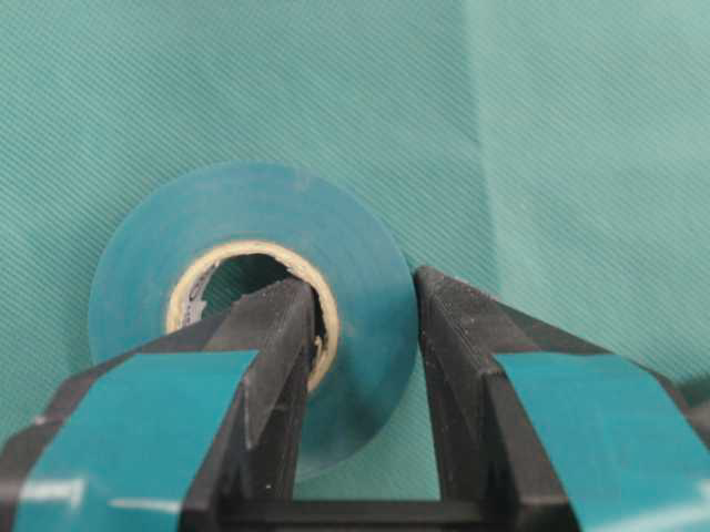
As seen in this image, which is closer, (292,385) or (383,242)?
(292,385)

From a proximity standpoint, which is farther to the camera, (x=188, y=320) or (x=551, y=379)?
(x=188, y=320)

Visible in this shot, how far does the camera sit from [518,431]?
0.087 meters

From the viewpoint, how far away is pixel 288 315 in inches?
5.04

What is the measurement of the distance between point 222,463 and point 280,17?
0.378ft

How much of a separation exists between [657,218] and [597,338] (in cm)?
3.1

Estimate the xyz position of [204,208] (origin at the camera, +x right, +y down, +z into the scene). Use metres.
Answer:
(-0.029, -0.011, 0.148)

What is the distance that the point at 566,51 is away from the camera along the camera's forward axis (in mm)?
163

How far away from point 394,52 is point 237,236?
5.7 centimetres

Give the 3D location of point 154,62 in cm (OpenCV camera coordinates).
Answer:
(-4.4, -4.7, 16.5)

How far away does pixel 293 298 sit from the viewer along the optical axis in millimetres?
137

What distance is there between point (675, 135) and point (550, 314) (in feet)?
0.165

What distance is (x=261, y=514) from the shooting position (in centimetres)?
8.0

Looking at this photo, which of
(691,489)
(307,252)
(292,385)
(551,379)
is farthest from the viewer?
(307,252)

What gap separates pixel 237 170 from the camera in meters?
0.148

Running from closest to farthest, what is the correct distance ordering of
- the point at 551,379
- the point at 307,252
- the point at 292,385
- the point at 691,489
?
the point at 691,489
the point at 551,379
the point at 292,385
the point at 307,252

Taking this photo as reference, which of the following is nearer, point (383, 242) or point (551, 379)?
point (551, 379)

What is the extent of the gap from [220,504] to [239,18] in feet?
0.393

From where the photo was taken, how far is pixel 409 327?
0.490 ft

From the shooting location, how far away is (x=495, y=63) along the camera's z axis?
0.536 feet

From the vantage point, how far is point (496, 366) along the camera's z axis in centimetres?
10.0

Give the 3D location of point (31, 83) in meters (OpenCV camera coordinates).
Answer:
(-0.074, -0.042, 0.166)
